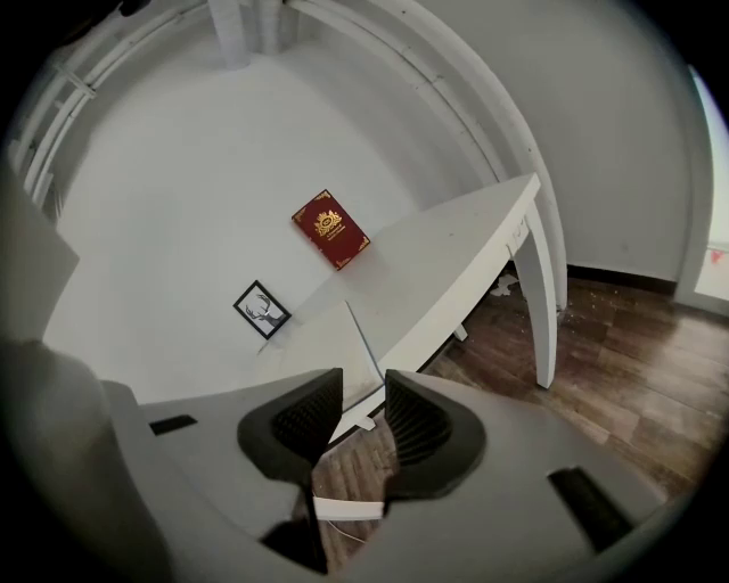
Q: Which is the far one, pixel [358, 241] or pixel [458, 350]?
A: pixel [458, 350]
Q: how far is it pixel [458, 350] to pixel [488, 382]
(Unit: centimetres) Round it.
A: 24
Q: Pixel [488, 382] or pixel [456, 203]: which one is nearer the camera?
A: pixel [456, 203]
